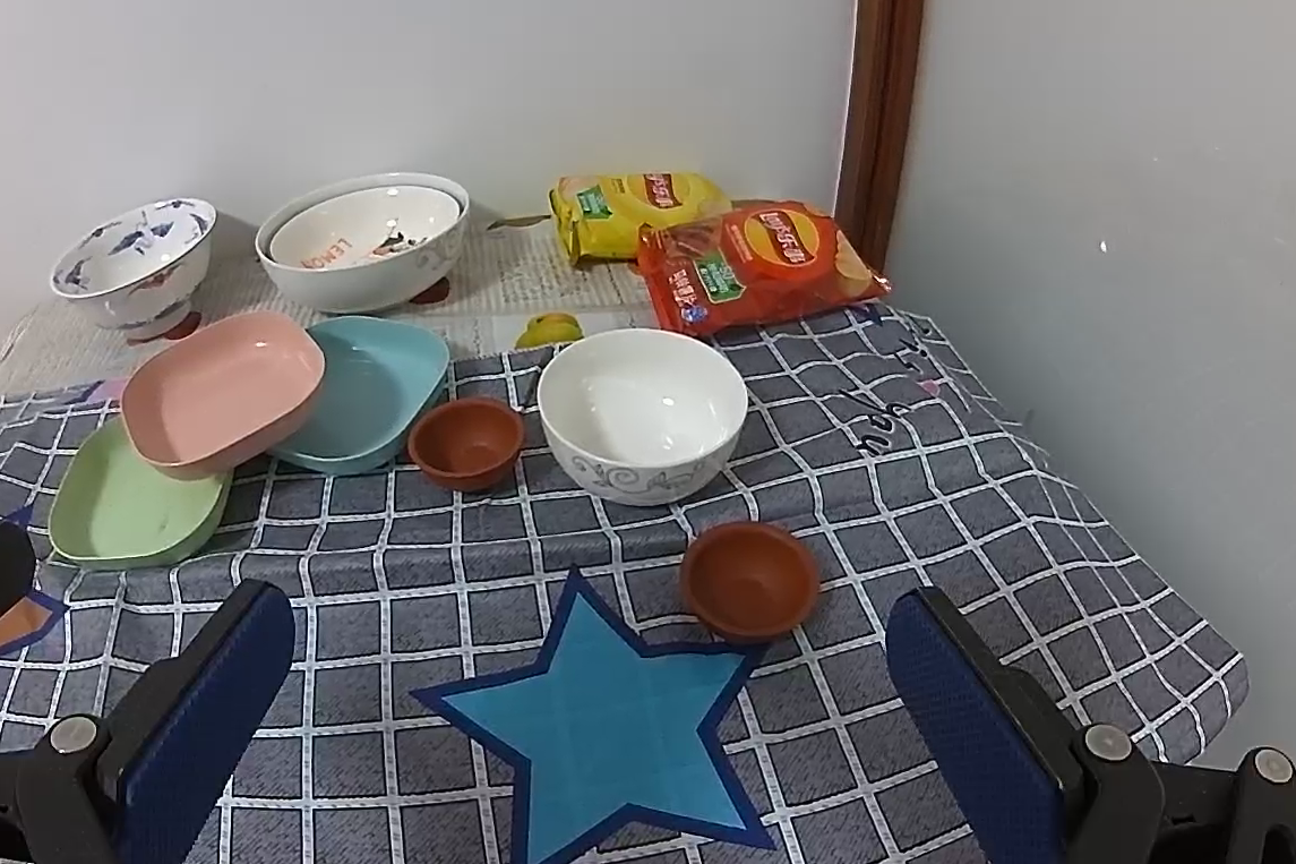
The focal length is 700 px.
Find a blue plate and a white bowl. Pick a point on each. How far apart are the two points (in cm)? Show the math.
Blue plate: pixel (385, 370), depth ≈ 50.9 cm
White bowl: pixel (643, 411), depth ≈ 45.0 cm
Offset in the image plane ≈ 19.0 cm
Depth offset = 50.9 - 45.0 = 5.9 cm
Distance = √(offset in the image plane² + depth offset²) = √(19.0² + 5.9²) = 19.9 cm
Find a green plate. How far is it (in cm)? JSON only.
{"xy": [121, 514], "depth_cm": 40.1}
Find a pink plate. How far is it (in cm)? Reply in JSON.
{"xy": [228, 391], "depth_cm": 45.1}
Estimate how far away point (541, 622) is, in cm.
35.3
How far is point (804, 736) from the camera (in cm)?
29.3
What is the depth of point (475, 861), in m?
0.253
